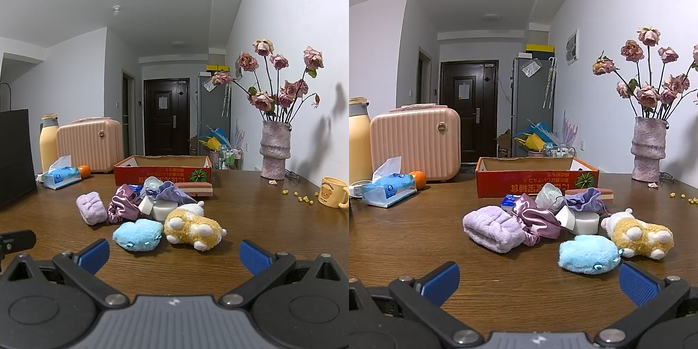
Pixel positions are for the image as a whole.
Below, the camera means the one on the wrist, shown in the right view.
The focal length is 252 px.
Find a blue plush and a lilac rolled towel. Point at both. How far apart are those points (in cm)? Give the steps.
Blue plush: pixel (588, 254), depth ≈ 32.4 cm
Lilac rolled towel: pixel (493, 228), depth ≈ 36.7 cm
Difference across the image ≈ 13.7 cm
Depth difference = 36.7 - 32.4 = 4.3 cm
Distance = √(difference across the image² + depth difference²) = √(13.7² + 4.3²) = 14.4 cm
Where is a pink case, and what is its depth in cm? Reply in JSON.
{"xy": [415, 143], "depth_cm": 69.6}
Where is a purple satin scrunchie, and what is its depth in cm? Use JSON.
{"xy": [538, 223], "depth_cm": 41.3}
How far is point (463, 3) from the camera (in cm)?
264.7
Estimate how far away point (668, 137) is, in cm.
101.8
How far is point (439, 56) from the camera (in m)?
4.098
